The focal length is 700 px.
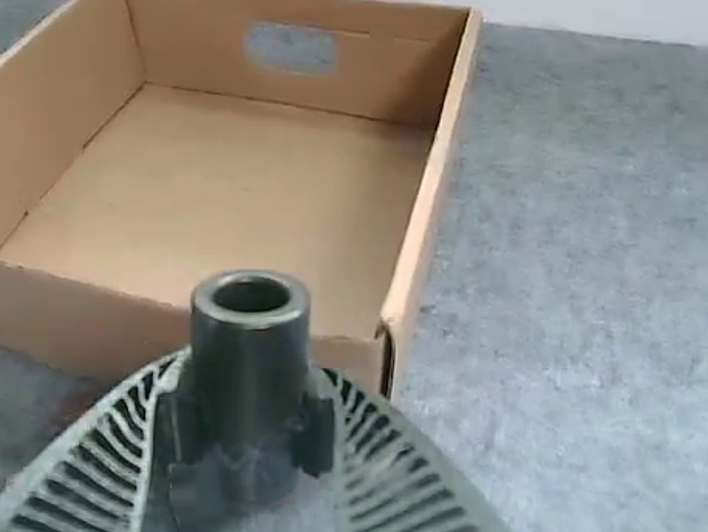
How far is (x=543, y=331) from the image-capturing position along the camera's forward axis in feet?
0.91

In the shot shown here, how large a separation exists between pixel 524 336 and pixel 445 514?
194mm

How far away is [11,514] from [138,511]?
0.01m

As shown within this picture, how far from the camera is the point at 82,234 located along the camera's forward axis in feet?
1.02

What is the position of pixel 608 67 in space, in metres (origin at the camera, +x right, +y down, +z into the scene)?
(0.147, -0.115, 0.415)

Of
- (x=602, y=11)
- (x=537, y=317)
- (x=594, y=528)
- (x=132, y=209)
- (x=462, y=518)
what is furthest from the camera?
(x=602, y=11)

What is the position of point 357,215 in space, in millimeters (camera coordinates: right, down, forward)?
(2, -23, 320)

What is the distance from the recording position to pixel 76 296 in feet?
0.69

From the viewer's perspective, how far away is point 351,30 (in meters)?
0.33

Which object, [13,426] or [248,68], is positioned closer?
[13,426]

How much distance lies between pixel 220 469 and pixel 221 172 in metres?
0.24

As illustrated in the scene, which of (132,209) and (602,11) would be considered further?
(602,11)

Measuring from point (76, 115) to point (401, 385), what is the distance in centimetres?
20.5

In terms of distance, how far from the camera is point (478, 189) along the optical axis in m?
0.34

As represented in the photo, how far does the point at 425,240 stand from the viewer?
0.23m

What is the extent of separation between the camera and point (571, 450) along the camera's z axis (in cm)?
24.2

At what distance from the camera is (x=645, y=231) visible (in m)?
0.32
